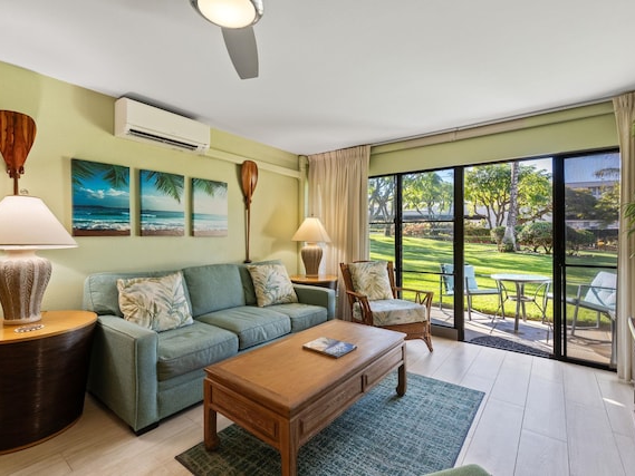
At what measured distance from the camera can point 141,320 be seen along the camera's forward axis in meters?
2.25

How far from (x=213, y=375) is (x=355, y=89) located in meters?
2.29

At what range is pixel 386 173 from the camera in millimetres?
3972

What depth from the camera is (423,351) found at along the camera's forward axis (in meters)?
3.22

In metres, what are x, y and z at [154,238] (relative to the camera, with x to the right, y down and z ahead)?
(-1.54, 0.00, 2.93)

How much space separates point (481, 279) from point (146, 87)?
4.11 meters

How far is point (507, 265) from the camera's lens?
385 centimetres

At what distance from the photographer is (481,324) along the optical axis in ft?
13.0

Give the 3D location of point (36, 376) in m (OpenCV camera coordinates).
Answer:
(-1.60, 0.78, 1.75)

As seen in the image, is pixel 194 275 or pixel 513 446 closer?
pixel 513 446

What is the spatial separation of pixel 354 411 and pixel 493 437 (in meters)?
0.84

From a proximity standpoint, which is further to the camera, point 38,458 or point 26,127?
point 26,127

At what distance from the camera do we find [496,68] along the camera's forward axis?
218 centimetres

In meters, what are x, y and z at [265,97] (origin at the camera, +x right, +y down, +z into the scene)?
(-0.45, -1.20, 2.64)

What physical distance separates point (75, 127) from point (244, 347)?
219 cm

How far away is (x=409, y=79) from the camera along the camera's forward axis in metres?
2.34

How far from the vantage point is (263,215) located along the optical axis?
4026 mm

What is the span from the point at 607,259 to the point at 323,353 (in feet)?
9.11

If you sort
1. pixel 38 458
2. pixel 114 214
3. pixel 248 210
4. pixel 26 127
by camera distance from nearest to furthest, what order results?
pixel 38 458
pixel 26 127
pixel 114 214
pixel 248 210

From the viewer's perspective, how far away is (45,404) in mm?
1803

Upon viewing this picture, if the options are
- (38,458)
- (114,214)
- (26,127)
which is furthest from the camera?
(114,214)

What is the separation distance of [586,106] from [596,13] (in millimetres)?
1434
